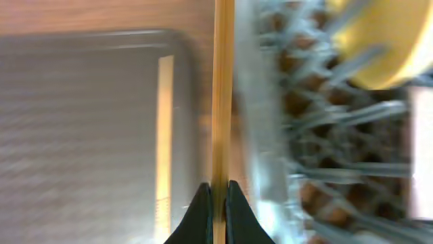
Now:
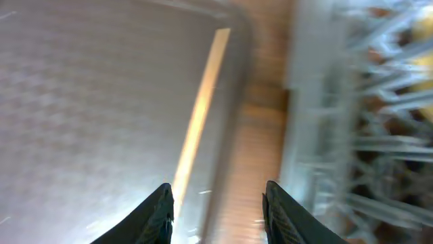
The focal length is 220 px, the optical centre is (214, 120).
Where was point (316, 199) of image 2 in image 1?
[288, 181]
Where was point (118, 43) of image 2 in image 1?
[74, 95]
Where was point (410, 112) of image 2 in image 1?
[346, 82]
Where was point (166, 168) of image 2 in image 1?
[147, 194]
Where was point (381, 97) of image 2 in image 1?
[318, 74]
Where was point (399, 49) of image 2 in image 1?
[319, 31]
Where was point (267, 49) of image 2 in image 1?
[209, 62]
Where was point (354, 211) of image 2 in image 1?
[326, 183]
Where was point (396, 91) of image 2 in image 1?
[326, 66]
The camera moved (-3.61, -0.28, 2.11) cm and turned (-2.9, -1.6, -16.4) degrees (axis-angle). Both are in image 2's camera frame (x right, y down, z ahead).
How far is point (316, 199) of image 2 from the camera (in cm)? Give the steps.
Same point in image 1: (288, 181)
Lens distortion: small
With the camera's turn undone = (288, 181) rotated by (2.9, 1.6, 16.4) degrees = (275, 189)
Parallax in x = 275 - 316 = -41 px
Pixels from centre = 275 - 214 = 61 px
Depth = (focal length * move right - pixels from centre * move ahead) / parallax = (220 * (-3.61) - 61 * 2.11) / (-41) = (-794.2 - 128.71) / (-41) = -922.91 / (-41) = 22.5 cm
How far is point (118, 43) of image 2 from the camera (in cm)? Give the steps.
Same point in image 1: (74, 95)
Lens distortion: small
With the camera's turn undone = (74, 95) rotated by (2.9, 1.6, 16.4) degrees = (95, 47)
Parallax in x = 95 - 118 = -23 px
Pixels from centre = 95 - 214 = -119 px
Depth = (focal length * move right - pixels from centre * move ahead) / parallax = (220 * (-3.61) - (-119) * 2.11) / (-23) = (-794.2 - (-251.09)) / (-23) = -543.11 / (-23) = 23.6 cm
